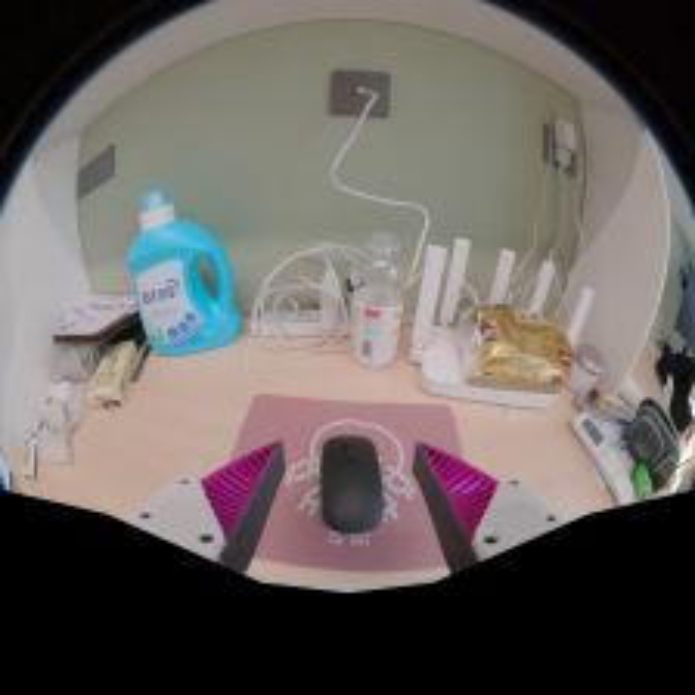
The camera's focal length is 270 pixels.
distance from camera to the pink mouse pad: 0.204 metres
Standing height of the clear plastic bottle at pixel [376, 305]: 0.179 metres
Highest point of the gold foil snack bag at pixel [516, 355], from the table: 0.117 metres
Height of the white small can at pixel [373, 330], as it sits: 0.096 metres
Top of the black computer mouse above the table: 0.040 metres
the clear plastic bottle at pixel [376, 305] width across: 0.063 metres
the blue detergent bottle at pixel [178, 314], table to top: 0.257 metres
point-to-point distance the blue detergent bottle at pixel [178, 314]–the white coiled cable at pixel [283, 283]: 0.194 metres
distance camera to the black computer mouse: 0.235 metres
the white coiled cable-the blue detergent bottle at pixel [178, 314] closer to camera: The blue detergent bottle
